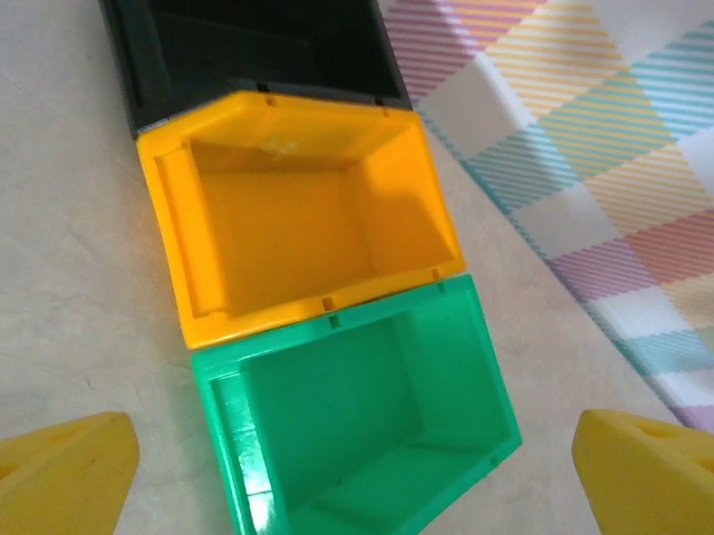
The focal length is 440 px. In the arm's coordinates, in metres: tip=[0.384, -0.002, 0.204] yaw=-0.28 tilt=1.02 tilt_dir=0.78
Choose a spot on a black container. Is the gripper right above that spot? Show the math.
Black container: at (186, 52)
Where the gripper would land: (133, 441)
Offset right in the image ≈ -0.011 m (as if seen from straight overhead; perspective puts the point's pixel right of the landing spot)
Offset up in the image ≈ 0.255 m
Image right, in the arm's axes = (cos(yaw), sin(yaw)) = (cos(-0.28), sin(-0.28)) = (0.961, -0.276)
Image up, in the arm's axes = (-sin(yaw), cos(yaw)) = (0.276, 0.961)
Move = offset right × image right + offset up × image up = -0.011 × (0.961, -0.276) + 0.255 × (0.276, 0.961) = (0.060, 0.248) m
Target = tip + move = (0.384, -0.002) + (0.060, 0.248) = (0.444, 0.246) m
Distance to move = √(0.060² + 0.248²) = 0.255 m
Lined up (within 0.02 m)? 0.255 ≥ 0.02, so no
